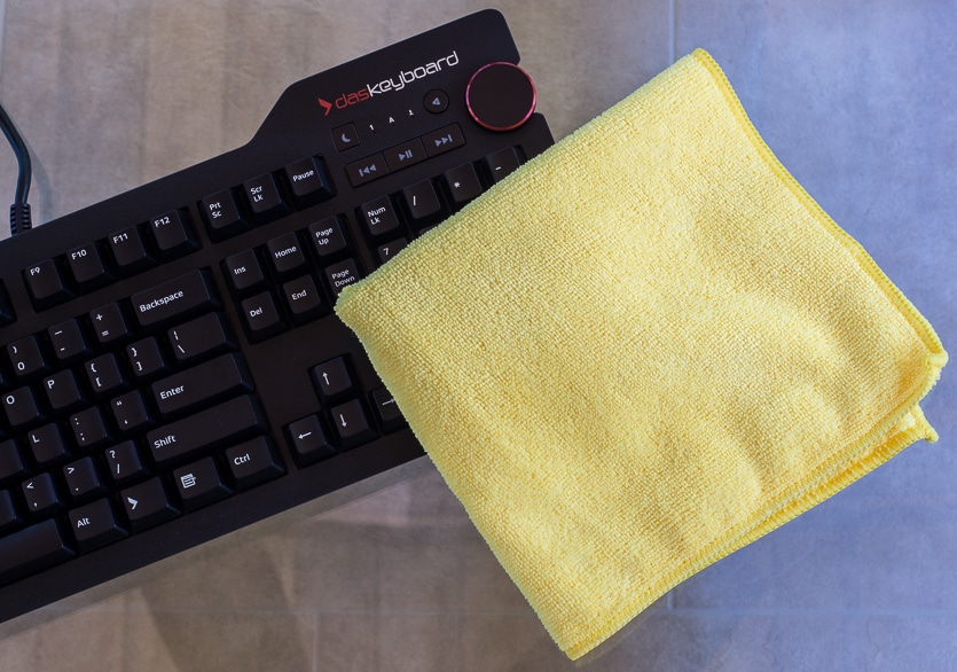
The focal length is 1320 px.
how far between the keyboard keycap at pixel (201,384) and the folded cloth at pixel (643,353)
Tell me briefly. approx 192 millimetres
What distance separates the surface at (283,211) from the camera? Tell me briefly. About 579 millimetres from the camera.
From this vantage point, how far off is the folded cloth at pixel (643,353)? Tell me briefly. I'd estimate 529 millimetres.
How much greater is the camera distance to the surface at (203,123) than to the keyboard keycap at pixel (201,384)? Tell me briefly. The surface at (203,123) is 107 millimetres farther back.
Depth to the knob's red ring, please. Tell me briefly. The knob's red ring sits about 580 millimetres away.
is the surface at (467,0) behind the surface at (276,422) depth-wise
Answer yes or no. yes
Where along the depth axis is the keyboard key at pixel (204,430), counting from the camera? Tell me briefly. 570 millimetres.
